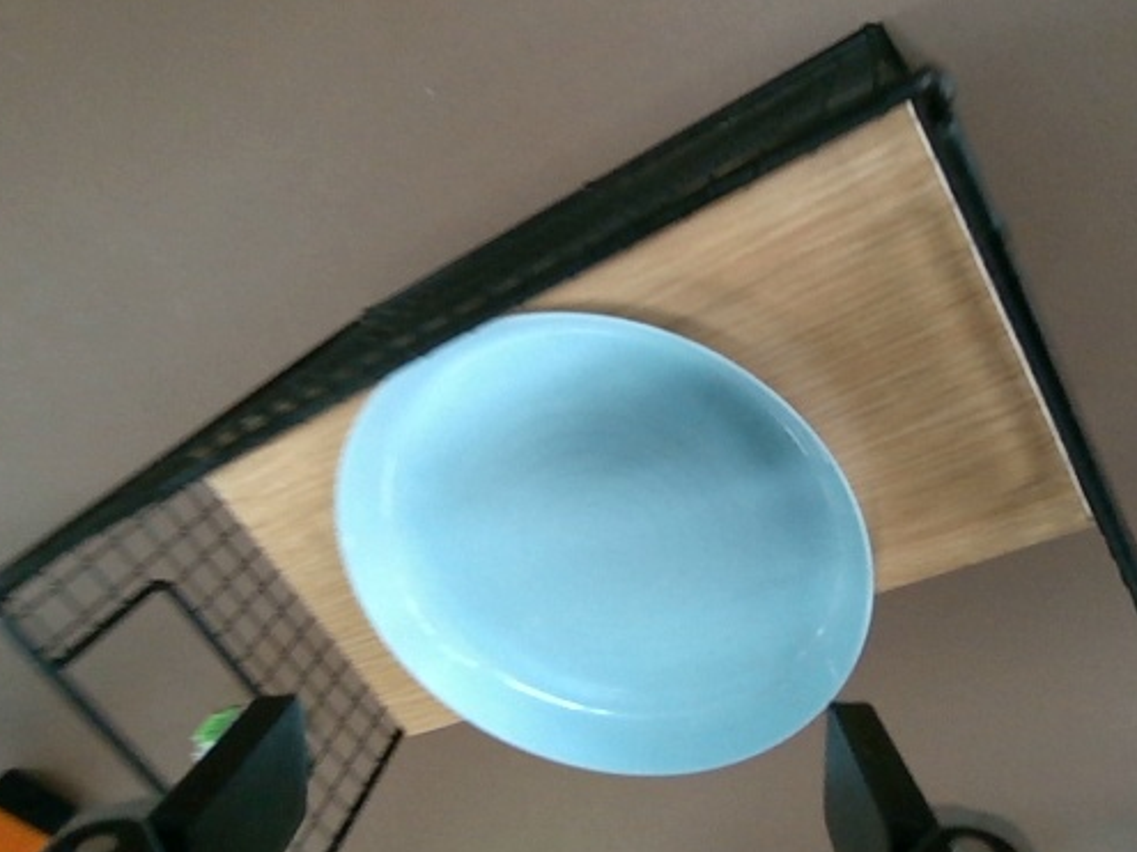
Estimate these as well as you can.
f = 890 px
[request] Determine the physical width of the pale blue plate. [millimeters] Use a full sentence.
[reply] The span of the pale blue plate from edge to edge is 183 millimeters.
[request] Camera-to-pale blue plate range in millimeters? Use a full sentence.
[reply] From the lens, the pale blue plate is about 316 millimeters away.
